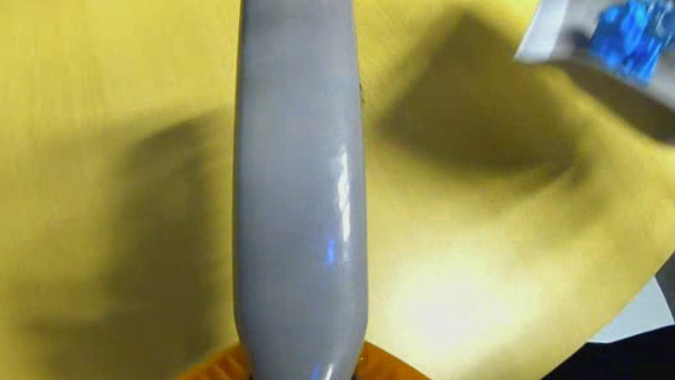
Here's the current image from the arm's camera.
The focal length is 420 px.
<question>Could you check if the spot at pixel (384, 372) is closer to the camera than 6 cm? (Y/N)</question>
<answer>N</answer>
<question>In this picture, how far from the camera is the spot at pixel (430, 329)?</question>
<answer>~24.6 cm</answer>
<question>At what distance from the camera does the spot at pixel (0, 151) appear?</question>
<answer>~22.2 cm</answer>
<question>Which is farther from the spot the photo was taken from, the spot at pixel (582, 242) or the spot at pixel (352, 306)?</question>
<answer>the spot at pixel (582, 242)</answer>
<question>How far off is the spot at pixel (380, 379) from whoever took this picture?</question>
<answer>~11.4 cm</answer>
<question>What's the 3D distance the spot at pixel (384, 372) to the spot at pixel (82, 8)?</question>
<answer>~36.8 cm</answer>
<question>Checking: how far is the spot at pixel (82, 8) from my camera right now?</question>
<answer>~26.9 cm</answer>
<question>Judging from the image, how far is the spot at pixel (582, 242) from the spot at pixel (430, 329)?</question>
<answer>~14.9 cm</answer>
